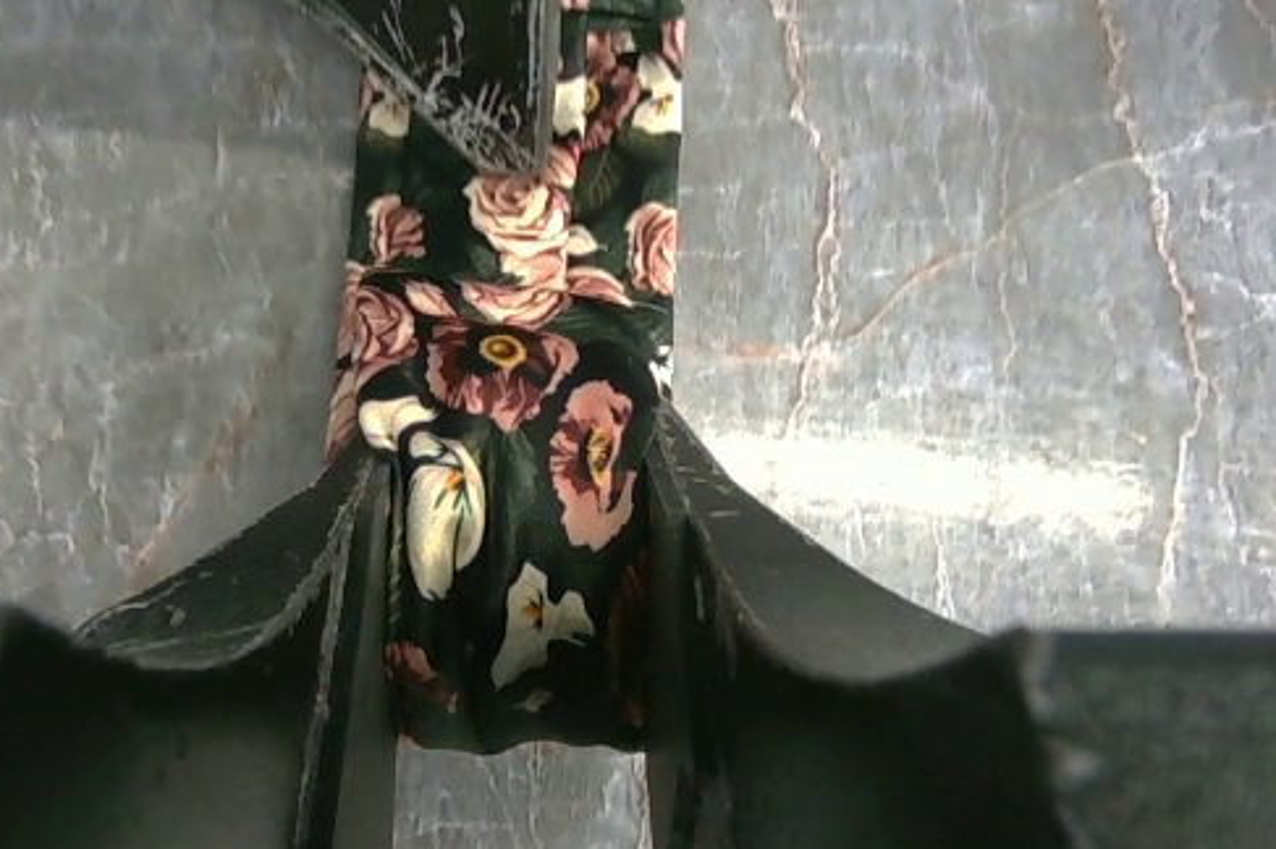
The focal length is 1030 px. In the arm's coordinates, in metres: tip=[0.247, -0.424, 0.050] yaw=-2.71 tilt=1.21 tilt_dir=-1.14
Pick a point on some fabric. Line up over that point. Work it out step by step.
Fabric: at (506, 307)
Where the gripper would land: (530, 425)
Offset right in the image ≈ -0.003 m
Offset up in the image ≈ 0.016 m
Image right, in the arm's axes = (cos(yaw), sin(yaw)) = (cos(-2.71), sin(-2.71)) = (-0.908, -0.418)
Image up, in the arm's axes = (-sin(yaw), cos(yaw)) = (0.418, -0.908)
Move = offset right · image right + offset up · image up = -0.003 · (-0.908, -0.418) + 0.016 · (0.418, -0.908) = (0.009, -0.013) m
New position = tip + move = (0.247, -0.424) + (0.009, -0.013) = (0.256, -0.437) m
Length of the move = √(0.009² + (-0.013)²) = 0.016 m
Lined up already (within 0.02 m)? 0.016 < 0.02, so yes
